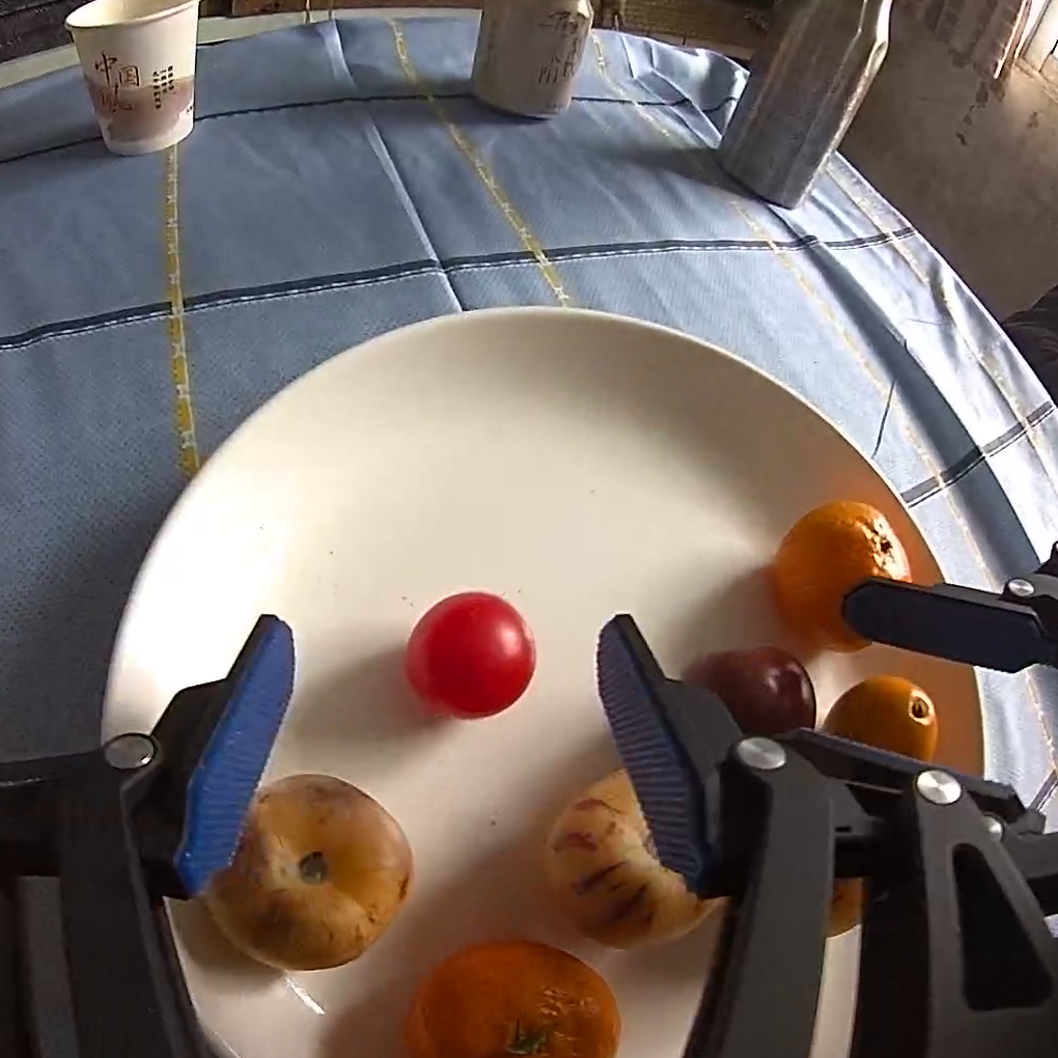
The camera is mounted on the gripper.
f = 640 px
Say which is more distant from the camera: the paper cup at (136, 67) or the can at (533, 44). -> The can
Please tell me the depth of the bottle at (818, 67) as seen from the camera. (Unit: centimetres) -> 27.3 cm
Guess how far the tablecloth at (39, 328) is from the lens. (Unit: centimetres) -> 21.5 cm
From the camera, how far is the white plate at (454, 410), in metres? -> 0.194 m
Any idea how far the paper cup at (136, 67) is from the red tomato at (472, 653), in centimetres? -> 30.4 cm
